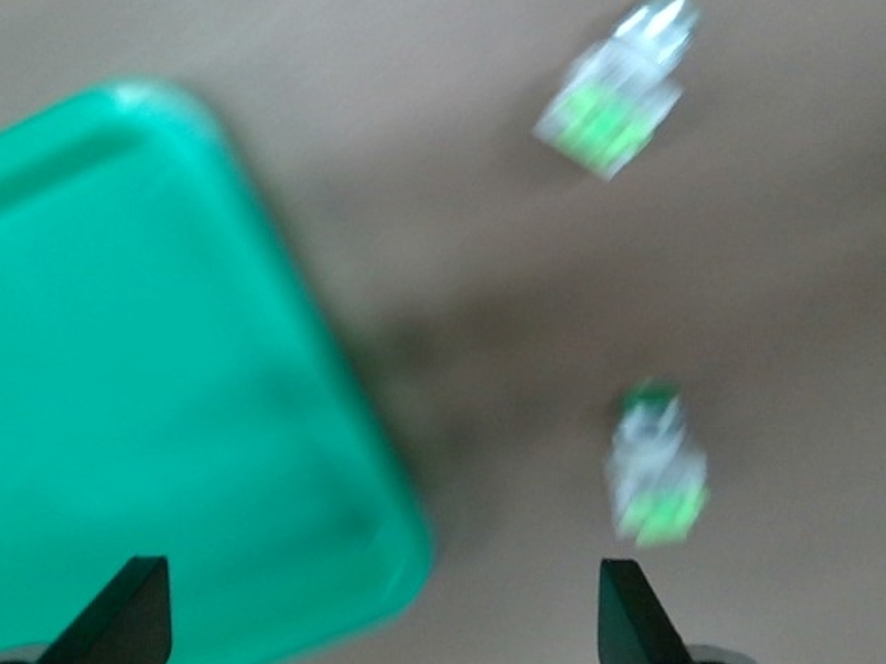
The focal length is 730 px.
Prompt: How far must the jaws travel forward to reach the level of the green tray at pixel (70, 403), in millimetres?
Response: 178 mm.

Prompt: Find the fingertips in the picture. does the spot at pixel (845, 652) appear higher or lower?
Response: Lower.

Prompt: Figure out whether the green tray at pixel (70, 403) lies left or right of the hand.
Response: Left.

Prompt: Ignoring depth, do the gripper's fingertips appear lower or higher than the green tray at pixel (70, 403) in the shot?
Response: Lower.

